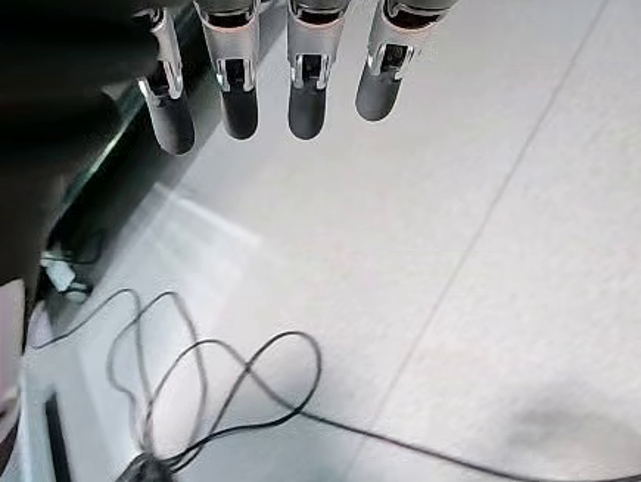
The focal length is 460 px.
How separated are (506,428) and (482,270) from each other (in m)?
0.193

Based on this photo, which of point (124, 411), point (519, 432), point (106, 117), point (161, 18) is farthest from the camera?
point (124, 411)

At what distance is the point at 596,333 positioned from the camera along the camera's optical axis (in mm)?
531

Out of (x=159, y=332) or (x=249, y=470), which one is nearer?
(x=249, y=470)

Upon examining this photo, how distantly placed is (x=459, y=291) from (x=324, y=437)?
0.909 feet

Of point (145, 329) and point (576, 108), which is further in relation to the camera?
point (145, 329)

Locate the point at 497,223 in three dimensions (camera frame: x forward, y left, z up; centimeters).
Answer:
(64.8, -23.3, 2.3)

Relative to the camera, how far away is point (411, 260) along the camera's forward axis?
2.295ft

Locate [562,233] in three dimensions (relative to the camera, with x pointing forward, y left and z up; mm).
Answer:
(596, -289, 9)

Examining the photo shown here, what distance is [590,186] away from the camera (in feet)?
1.976

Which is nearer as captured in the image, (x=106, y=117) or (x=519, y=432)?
(x=106, y=117)

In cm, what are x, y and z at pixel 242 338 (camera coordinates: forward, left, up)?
(86.3, 14.7, -18.3)

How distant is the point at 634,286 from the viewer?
531mm

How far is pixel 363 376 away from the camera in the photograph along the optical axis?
66.6cm

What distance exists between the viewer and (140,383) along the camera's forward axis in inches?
40.34

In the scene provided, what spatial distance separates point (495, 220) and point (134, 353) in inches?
34.78

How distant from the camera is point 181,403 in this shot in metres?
0.898

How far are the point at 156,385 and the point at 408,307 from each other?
0.614 meters

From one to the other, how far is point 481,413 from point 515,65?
51.3 centimetres

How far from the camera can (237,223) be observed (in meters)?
1.053

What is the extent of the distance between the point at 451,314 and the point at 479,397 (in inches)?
4.25

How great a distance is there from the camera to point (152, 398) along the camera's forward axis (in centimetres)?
97.2

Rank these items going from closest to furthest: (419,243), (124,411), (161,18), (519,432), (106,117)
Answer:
(106,117)
(161,18)
(519,432)
(419,243)
(124,411)
